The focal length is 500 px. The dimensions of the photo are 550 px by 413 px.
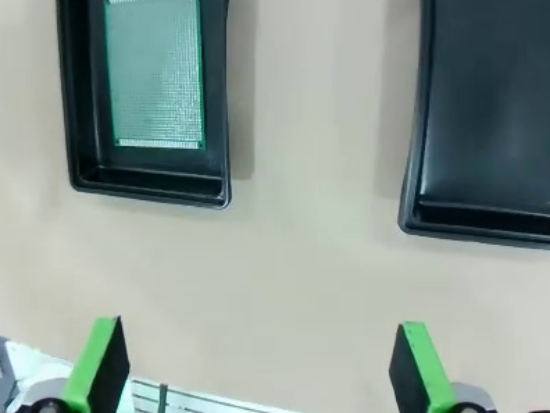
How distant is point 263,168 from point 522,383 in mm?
288

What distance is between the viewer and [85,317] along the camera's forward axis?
0.46 m

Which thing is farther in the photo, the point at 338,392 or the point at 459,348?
the point at 338,392

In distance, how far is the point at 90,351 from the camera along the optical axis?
11.6 centimetres

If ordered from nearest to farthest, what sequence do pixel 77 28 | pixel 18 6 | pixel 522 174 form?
pixel 522 174, pixel 77 28, pixel 18 6

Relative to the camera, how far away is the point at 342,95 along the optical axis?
0.33m

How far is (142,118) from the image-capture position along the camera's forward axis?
1.225 ft

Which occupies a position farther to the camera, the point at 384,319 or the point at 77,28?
the point at 384,319

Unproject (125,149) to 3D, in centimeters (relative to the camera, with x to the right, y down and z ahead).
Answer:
(-12.0, -4.6, 38.6)

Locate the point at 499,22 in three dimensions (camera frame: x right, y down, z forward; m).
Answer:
(0.149, -0.119, 0.290)

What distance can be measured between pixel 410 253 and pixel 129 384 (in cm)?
48.9

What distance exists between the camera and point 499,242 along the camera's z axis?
0.31 m

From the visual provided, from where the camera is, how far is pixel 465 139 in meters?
0.32

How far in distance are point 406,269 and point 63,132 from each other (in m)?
0.30

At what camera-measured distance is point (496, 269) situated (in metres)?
0.35

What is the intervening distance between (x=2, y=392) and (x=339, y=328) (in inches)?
88.36

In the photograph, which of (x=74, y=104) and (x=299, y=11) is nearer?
(x=299, y=11)

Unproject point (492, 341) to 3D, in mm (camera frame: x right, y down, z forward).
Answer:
(178, 110, 369)

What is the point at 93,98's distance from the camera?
14.76 inches

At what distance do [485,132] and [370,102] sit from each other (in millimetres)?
83

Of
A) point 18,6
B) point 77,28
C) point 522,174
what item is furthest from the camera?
point 18,6

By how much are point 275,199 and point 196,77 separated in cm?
10.8

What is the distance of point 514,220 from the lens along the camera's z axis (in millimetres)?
320
